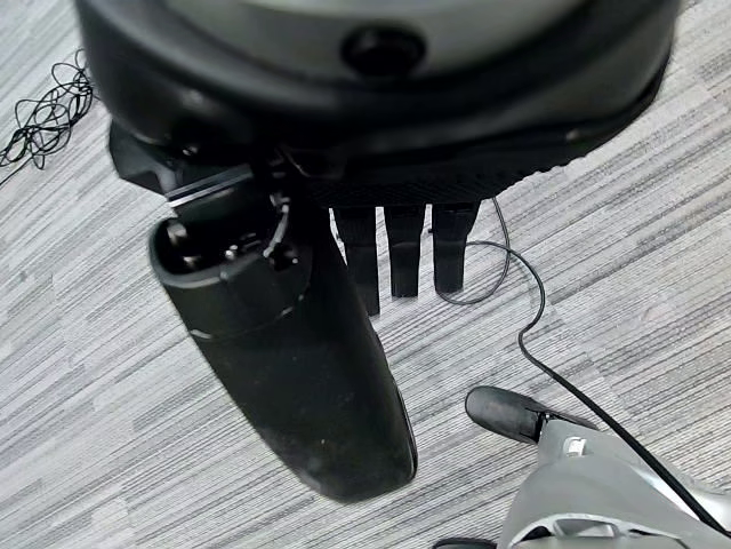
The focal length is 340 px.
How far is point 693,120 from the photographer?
580mm

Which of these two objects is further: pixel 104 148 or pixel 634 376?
pixel 104 148

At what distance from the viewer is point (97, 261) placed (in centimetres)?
98.7

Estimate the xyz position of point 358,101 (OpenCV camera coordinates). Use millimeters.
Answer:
(-1, -25, 47)

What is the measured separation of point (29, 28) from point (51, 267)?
1195 mm

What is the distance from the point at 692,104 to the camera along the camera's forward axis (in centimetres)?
58.4

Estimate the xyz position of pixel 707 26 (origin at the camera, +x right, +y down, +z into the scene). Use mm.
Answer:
(610, -460, 593)

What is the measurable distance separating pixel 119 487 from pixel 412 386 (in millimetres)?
733

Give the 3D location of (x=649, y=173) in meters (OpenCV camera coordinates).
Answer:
(0.491, -0.193, 0.595)

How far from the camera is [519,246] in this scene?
641mm

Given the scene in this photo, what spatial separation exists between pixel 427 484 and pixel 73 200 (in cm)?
129.2

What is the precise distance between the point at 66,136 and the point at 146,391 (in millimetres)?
975

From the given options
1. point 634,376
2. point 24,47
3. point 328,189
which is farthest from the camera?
point 24,47

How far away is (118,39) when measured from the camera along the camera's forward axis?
0.041 meters

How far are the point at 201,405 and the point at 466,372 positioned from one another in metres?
0.569

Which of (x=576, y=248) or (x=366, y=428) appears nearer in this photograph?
(x=366, y=428)

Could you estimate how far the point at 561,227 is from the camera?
0.624 metres

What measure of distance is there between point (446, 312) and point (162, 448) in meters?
0.694

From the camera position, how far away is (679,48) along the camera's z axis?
60.6cm

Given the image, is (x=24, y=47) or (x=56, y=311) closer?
(x=56, y=311)

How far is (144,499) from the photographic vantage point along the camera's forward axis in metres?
0.772

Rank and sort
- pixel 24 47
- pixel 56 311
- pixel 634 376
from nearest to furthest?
pixel 634 376 < pixel 56 311 < pixel 24 47

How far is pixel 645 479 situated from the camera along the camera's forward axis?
0.258 m
